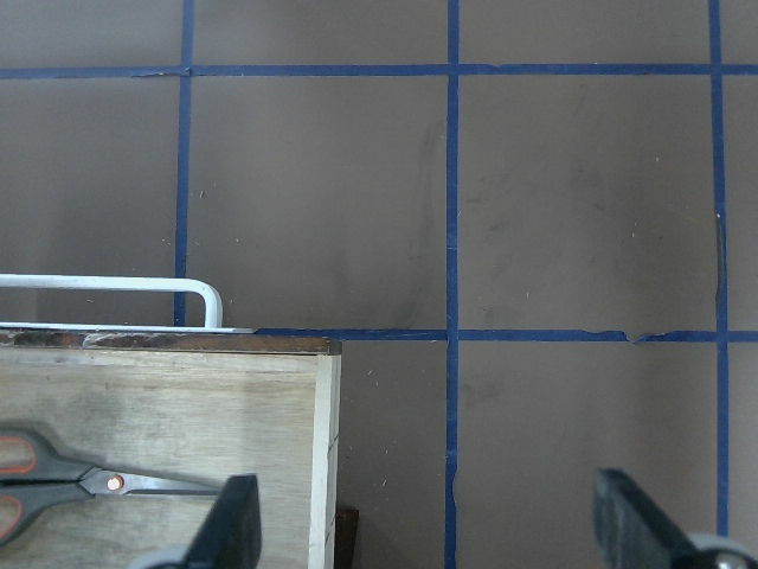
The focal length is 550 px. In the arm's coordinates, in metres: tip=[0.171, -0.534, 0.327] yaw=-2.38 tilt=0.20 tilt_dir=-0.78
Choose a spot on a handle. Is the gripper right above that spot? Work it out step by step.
Handle: pixel (182, 287)
Spot straight below the gripper: (402, 387)
Offset right in the picture: about -0.136 m
Offset up in the picture: about 0.077 m
Picture right, in the arm's axes = (cos(yaw), sin(yaw)) = (cos(-2.38), sin(-2.38)) = (-0.724, -0.690)
Picture up, in the arm's axes = (-sin(yaw), cos(yaw)) = (0.690, -0.724)
Move = offset right * picture right + offset up * picture up = -0.136 * (-0.724, -0.690) + 0.077 * (0.690, -0.724) = (0.152, 0.038) m
Goal = tip + move = (0.171, -0.534) + (0.152, 0.038) = (0.323, -0.496) m
Length of the move = sqrt(0.152^2 + 0.038^2) = 0.157 m
Lined up (within 0.02 m)? 0.157 >= 0.02, so no
